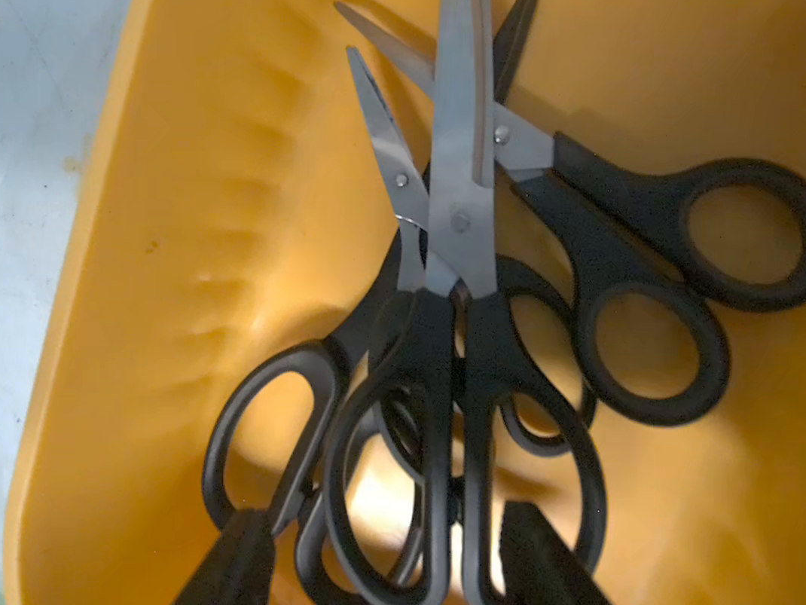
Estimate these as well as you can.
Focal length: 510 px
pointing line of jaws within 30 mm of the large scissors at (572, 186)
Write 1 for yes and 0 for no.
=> 0
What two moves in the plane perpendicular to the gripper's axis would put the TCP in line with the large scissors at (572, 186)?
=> 5.2 cm to the right; 3.9 cm up
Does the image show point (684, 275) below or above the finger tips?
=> above
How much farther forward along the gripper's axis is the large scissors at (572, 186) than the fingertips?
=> 6.1 cm
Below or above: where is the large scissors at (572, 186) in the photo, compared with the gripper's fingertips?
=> above
